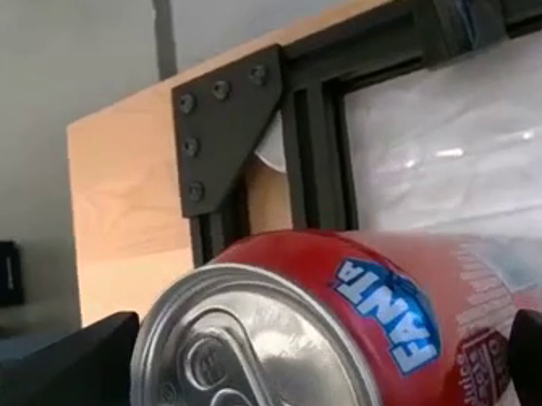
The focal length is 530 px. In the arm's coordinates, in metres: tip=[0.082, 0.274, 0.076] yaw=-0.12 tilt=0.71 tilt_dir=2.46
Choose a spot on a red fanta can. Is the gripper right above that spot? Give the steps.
Red fanta can: at (385, 356)
Where the gripper would land: (308, 339)
Error right in the image ≈ 0.024 m
Error up in the image ≈ 0.002 m
Image right, in the arm's axes = (cos(yaw), sin(yaw)) = (cos(-0.12), sin(-0.12)) = (0.993, -0.120)
Image up, in the arm's axes = (-sin(yaw), cos(yaw)) = (0.120, 0.993)
Move = error right * image right + error up * image up = 0.024 * (0.993, -0.120) + 0.002 * (0.120, 0.993) = (0.024, -0.001) m
Goal = tip + move = (0.082, 0.274) + (0.024, -0.001) = (0.106, 0.273) m
Length of the move = sqrt(0.024^2 + (-0.001)^2) = 0.024 m
Lined up (within 0.02 m)? 0.024 >= 0.02, so no
